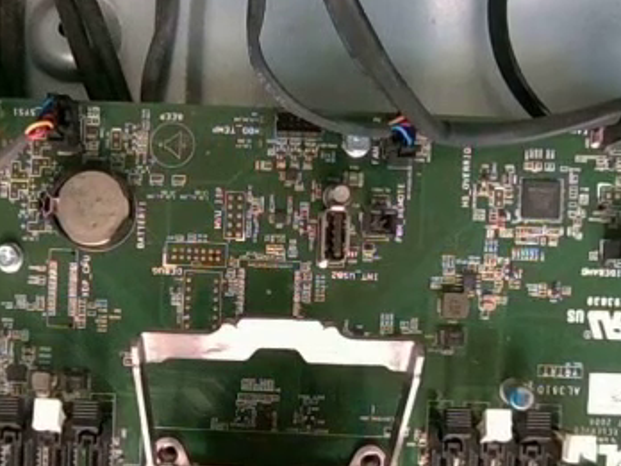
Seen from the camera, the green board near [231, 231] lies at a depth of 0.195 meters.
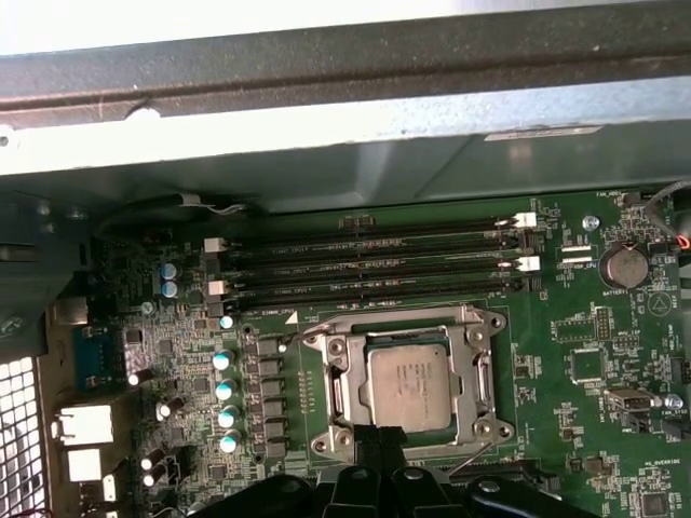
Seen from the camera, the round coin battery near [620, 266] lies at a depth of 0.210 meters.
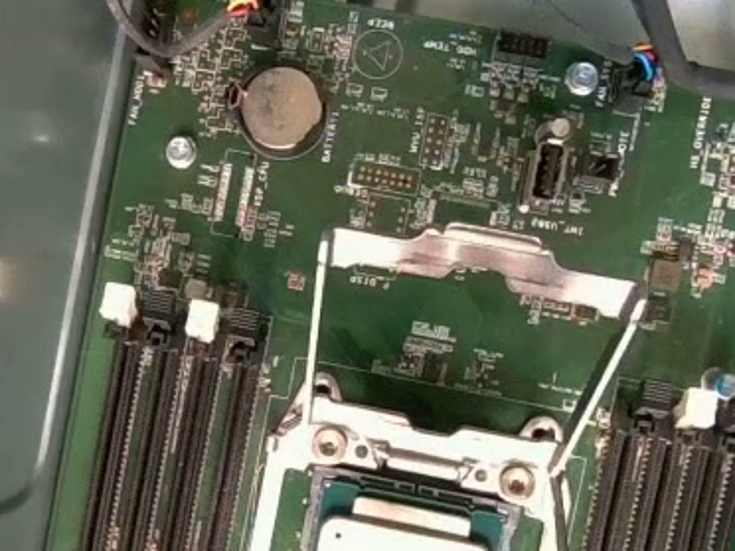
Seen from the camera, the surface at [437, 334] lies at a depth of 0.195 meters.
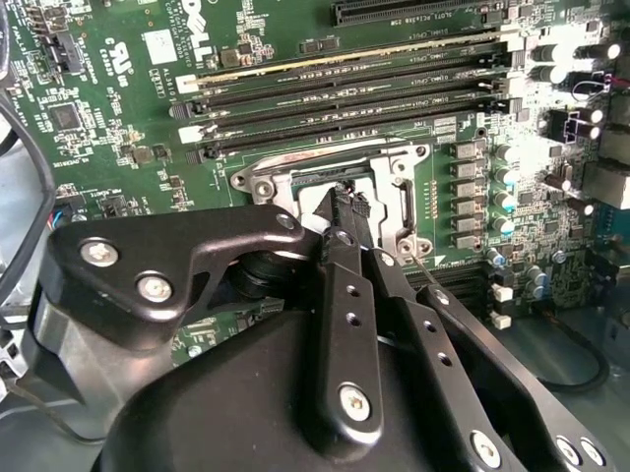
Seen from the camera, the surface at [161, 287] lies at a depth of 0.071 meters.
